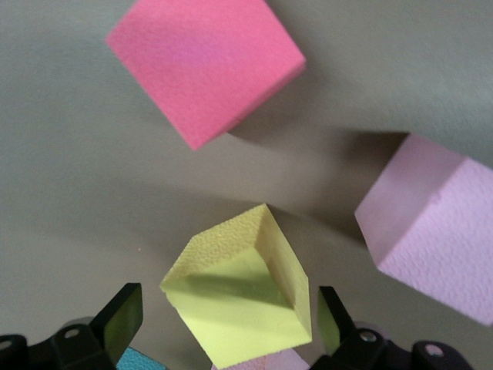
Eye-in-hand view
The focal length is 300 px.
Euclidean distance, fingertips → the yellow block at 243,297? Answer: About 0.014 metres.
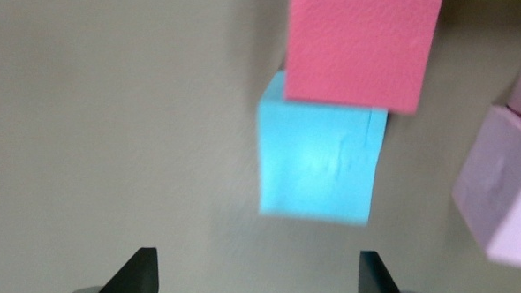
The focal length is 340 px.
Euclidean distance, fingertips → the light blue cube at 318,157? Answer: About 0.061 metres.
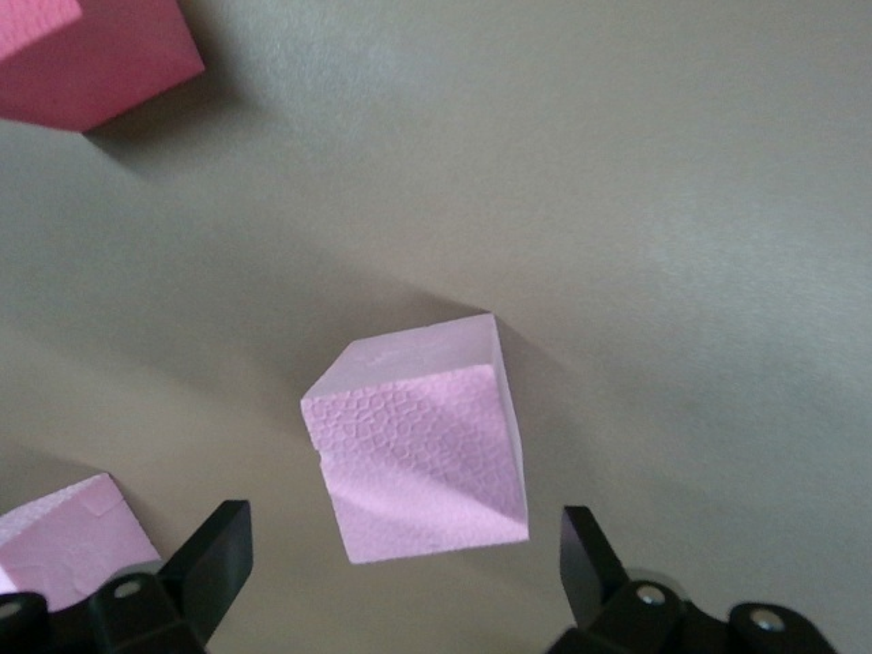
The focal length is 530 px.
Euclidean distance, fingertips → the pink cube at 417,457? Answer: About 0.025 metres.
